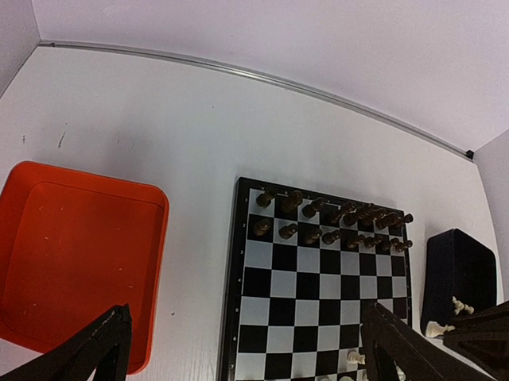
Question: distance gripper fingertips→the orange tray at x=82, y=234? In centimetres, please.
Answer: About 25.2 centimetres.

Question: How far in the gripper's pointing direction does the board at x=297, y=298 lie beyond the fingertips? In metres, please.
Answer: About 0.146 metres.

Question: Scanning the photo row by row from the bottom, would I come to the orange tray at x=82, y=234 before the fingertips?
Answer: No.

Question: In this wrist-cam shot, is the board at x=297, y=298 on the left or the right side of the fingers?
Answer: Right.

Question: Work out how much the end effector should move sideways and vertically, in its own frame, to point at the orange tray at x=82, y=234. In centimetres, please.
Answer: Left: 18.6 centimetres and down: 7.4 centimetres.

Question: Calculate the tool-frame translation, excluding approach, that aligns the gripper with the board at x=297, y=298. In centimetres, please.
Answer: Right: 5.8 centimetres and down: 15.3 centimetres.

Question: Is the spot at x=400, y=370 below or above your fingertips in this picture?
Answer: Below.

